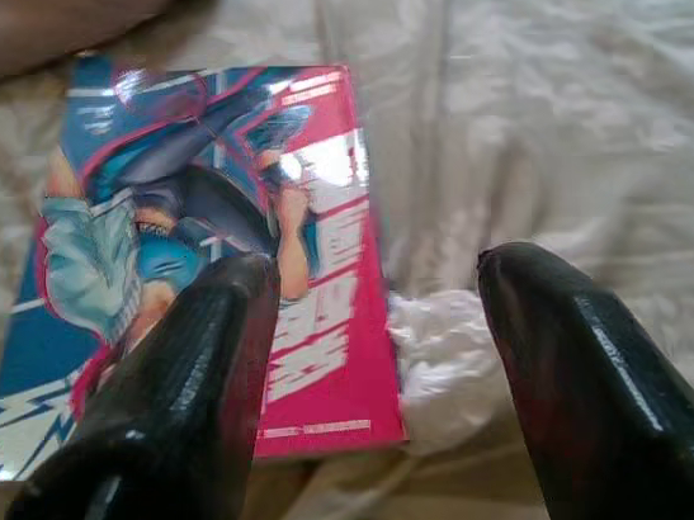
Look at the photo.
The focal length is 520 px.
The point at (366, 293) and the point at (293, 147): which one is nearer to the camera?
the point at (366, 293)
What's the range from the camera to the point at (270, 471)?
0.188 metres.
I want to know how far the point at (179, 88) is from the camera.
The camera is 0.273 metres from the point at (179, 88).
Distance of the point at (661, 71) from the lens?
Roughly 0.297 metres from the viewpoint.
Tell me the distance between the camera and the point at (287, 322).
Its depth is about 0.206 metres.
